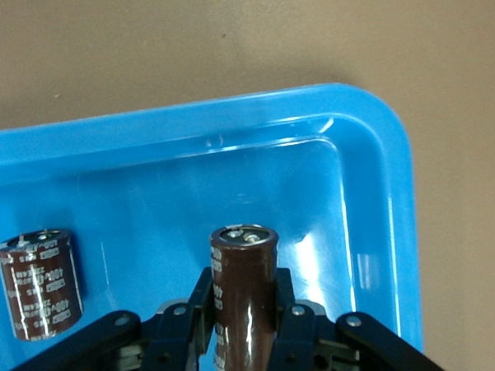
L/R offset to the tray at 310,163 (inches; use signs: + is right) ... 1.3
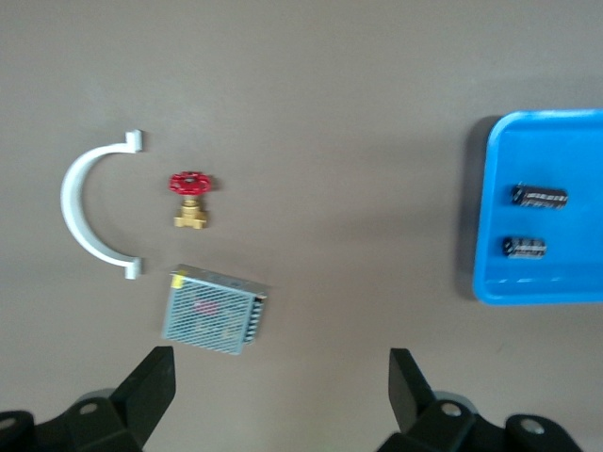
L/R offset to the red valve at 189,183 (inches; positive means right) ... -5.3
